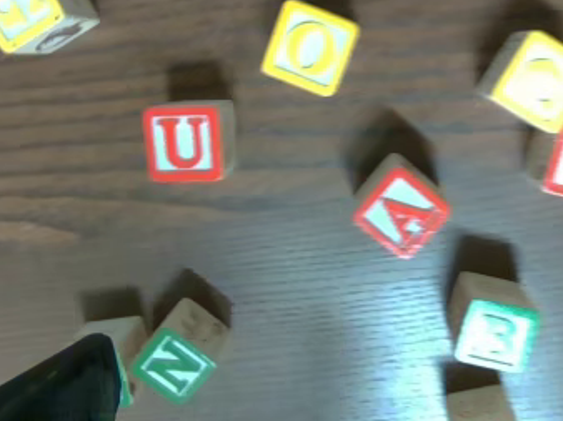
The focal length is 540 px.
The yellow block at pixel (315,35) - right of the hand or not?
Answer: No
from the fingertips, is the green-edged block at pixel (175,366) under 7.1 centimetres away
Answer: No
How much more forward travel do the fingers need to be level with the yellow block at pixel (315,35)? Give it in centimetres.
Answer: Roughly 13.7 centimetres
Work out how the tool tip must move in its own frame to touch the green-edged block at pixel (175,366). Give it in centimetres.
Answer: 7.4 centimetres to the left, 10.9 centimetres down and 10.6 centimetres forward
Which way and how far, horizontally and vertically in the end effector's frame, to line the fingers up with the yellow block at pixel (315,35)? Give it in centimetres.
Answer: 1.0 centimetres to the left and 2.9 centimetres up
